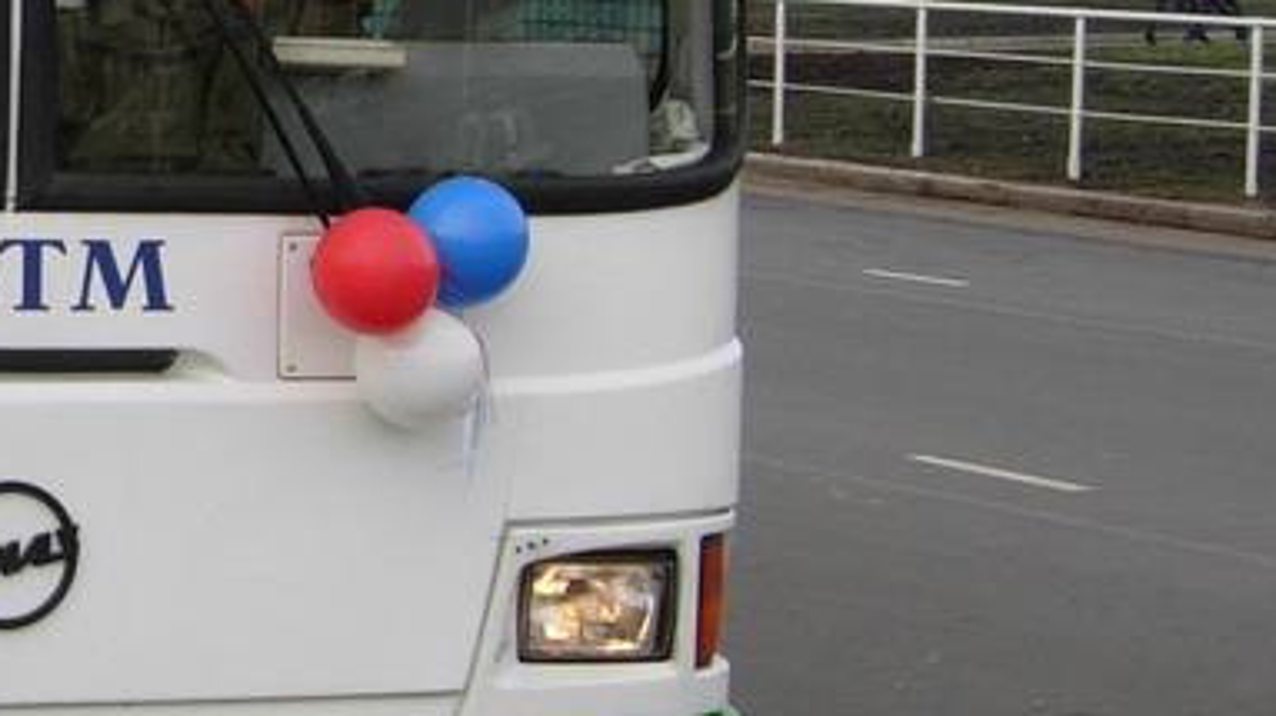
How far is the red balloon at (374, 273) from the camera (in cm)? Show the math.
Edges: (308, 272), (441, 272)
Physical span ≈ 16.8 cm
Apparent span = 441 - 308 = 133 px
Focal length ≈ 3710 px
Depth = focal length · physical span / apparent span = 3710 · 16.8 / 133 = 468.6 cm
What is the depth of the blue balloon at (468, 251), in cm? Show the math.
Edges: (454, 177), (496, 299)
Physical span ≈ 16.7 cm
Apparent span = √((496 - 454)² + (299 - 177)²) = 129 px
Depth = focal length · physical span / apparent span = 3710 · 16.7 / 129 = 480.3 cm
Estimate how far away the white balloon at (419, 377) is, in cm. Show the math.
Edges: (353, 369), (485, 369)
Physical span ≈ 16.9 cm
Apparent span = 485 - 353 = 132 px
Depth = focal length · physical span / apparent span = 3710 · 16.9 / 132 = 475.0 cm
